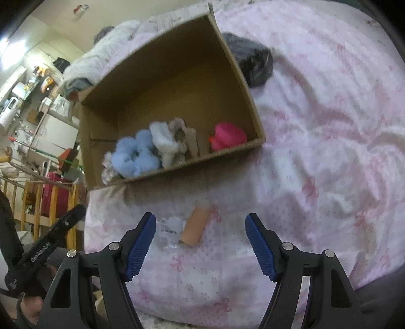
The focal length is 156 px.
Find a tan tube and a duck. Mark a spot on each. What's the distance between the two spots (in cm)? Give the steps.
Tan tube: at (196, 228), depth ≈ 18.8 cm
Duck: at (227, 136), depth ≈ 18.6 cm
Gap in the image plane ≈ 12.1 cm
Depth gap = 18.8 - 18.6 = 0.2 cm
Straight-line distance = sqrt(gap in the image plane^2 + depth gap^2) = sqrt(12.1^2 + 0.2^2) = 12.1 cm
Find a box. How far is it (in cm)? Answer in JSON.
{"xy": [177, 76], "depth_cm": 24.0}
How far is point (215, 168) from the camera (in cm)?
20.6
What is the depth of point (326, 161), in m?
0.137
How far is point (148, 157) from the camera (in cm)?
24.3
